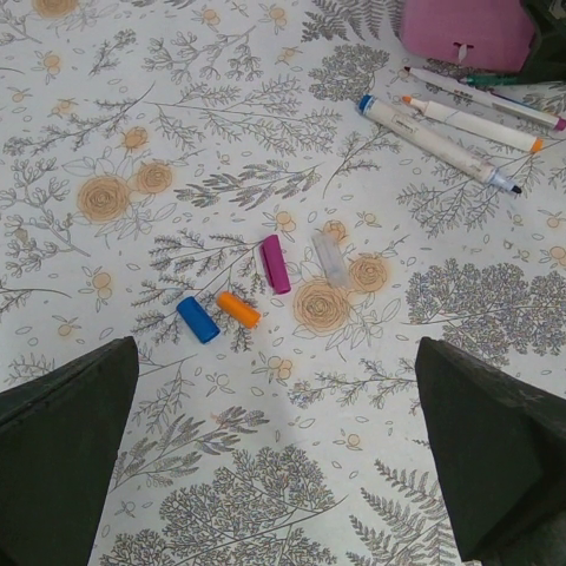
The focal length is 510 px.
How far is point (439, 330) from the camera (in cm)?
35.2
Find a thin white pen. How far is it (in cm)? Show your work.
Pixel: (474, 124)
Edges: (403, 99), (541, 148)
Size in pixels = sqrt((541 - 403)^2 + (148 - 99)^2) = 146 px
True size ≈ 11.2 cm
Distance = focal length * true size / size in pixels = 510 * 11.2 / 146 = 39.1 cm
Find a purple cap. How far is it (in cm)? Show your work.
Pixel: (276, 271)
Edges: (267, 237), (281, 294)
Size in pixels = sqrt((281 - 267)^2 + (294 - 237)^2) = 59 px
True size ≈ 4.2 cm
Distance = focal length * true size / size in pixels = 510 * 4.2 / 59 = 36.3 cm
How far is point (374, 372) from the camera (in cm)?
34.3
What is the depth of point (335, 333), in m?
0.35
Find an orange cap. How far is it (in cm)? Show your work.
Pixel: (235, 307)
Edges: (219, 296), (257, 324)
Size in pixels = sqrt((257 - 219)^2 + (324 - 296)^2) = 47 px
True size ≈ 3.2 cm
Distance = focal length * true size / size in pixels = 510 * 3.2 / 47 = 34.7 cm
